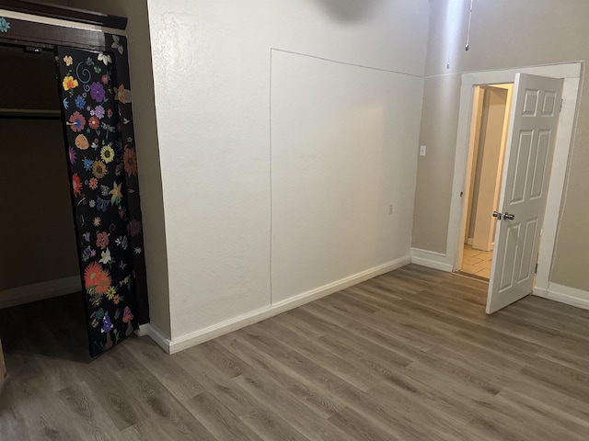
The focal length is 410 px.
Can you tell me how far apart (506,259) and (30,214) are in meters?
4.17

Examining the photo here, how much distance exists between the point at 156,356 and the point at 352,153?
7.95ft

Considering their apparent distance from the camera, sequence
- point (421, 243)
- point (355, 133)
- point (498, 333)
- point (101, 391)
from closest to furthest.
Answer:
point (101, 391)
point (498, 333)
point (355, 133)
point (421, 243)

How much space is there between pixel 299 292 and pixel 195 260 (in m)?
1.14

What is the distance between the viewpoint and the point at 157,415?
225 cm

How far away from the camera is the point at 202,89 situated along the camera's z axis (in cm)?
270

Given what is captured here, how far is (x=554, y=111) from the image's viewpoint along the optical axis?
359cm

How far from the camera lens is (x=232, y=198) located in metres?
2.99

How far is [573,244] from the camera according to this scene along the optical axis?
3.70 m

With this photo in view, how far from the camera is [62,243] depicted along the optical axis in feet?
12.4

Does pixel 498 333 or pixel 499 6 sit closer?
pixel 498 333

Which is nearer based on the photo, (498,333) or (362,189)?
(498,333)

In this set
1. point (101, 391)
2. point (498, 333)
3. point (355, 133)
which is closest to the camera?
point (101, 391)

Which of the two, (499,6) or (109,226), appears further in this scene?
(499,6)

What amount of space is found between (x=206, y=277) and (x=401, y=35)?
3116 mm

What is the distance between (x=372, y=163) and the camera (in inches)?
162

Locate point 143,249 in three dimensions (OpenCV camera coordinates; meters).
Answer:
(-1.10, 0.21, 2.97)

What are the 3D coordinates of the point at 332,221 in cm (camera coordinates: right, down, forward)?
(36, 1, 382)

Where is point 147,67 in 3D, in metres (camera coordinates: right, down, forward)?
(-0.91, -0.95, 2.53)

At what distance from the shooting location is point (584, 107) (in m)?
3.52

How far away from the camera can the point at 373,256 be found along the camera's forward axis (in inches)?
172

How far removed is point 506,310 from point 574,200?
3.84 ft

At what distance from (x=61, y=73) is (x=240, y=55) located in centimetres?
113
